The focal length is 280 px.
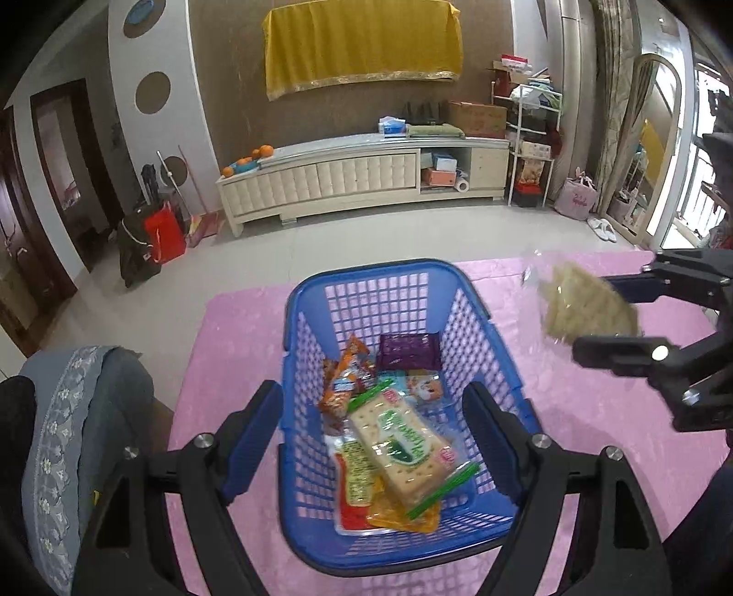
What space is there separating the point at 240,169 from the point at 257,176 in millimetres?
123

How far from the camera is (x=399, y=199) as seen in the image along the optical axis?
1.511m

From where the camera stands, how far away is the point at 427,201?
1.595m

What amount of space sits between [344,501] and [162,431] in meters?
0.552

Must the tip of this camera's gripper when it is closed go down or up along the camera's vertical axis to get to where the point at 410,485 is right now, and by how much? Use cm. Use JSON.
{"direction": "down", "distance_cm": 10.0}

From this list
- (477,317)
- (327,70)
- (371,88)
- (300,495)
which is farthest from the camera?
(371,88)

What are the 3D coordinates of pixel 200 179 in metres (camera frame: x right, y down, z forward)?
(-1.139, -0.868, 1.488)

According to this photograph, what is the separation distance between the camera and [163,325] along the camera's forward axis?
105.8 cm

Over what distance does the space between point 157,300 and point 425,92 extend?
6.472 ft

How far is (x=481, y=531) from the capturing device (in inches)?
4.60

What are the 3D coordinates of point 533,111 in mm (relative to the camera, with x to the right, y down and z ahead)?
(951, -1149, 1131)

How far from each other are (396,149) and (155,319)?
1.506 meters

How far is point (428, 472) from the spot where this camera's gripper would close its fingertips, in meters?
0.116

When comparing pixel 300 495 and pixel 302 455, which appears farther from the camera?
pixel 302 455

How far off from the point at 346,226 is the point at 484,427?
4.780 ft

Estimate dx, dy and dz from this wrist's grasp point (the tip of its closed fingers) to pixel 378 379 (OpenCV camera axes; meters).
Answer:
(0.009, 0.039, 0.157)

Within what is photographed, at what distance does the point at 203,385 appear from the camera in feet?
1.105

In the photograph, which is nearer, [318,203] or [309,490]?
[309,490]

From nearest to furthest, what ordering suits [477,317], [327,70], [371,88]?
[477,317]
[327,70]
[371,88]

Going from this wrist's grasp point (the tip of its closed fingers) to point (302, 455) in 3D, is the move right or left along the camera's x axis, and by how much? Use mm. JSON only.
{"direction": "left", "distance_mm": 49}

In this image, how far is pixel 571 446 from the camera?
23.6cm

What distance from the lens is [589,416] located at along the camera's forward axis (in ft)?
0.841

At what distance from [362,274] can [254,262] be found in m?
1.185

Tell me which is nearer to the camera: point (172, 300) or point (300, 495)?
point (300, 495)

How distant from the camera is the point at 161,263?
1411 millimetres

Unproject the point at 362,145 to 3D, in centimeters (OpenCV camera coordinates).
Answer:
(-3.9, -83.2, 126.6)

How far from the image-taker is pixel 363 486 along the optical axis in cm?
20.7
